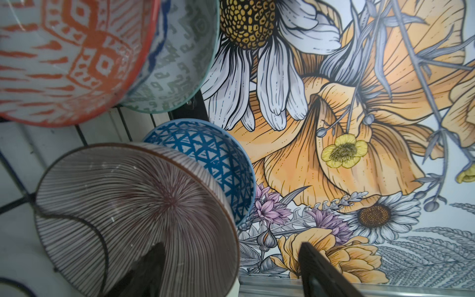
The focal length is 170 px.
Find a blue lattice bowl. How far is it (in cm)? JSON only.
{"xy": [193, 136], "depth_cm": 18.0}
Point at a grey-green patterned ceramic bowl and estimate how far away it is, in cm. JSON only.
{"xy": [185, 57], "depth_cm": 16.0}
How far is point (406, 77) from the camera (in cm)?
21.9
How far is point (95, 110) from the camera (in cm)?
7.1
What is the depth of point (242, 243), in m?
0.420
